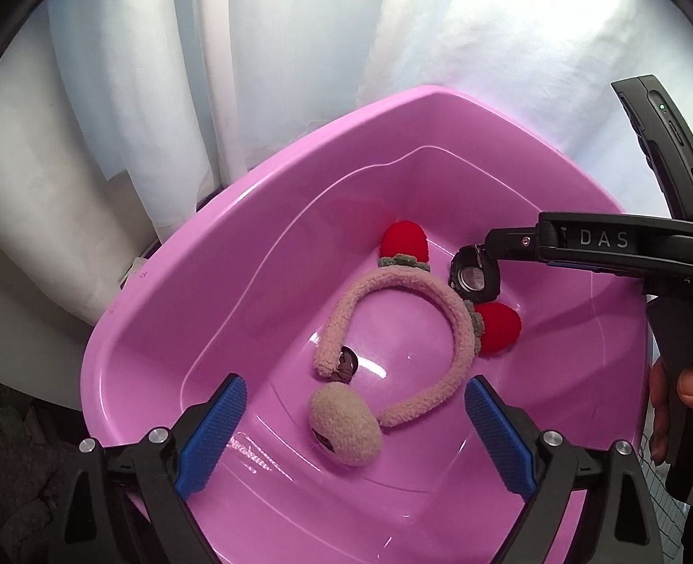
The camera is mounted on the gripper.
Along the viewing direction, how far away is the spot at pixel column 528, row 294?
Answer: 305 millimeters
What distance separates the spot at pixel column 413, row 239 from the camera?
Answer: 317 millimeters
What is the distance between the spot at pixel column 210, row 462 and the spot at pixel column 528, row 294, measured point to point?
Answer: 361 millimeters
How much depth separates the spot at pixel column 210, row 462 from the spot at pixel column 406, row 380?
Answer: 198 millimeters
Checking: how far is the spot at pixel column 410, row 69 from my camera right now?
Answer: 229 millimeters
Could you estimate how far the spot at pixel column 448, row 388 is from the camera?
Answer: 246 millimeters
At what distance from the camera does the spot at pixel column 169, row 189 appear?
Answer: 231 millimeters
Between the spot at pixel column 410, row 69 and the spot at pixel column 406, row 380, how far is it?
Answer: 320 millimeters
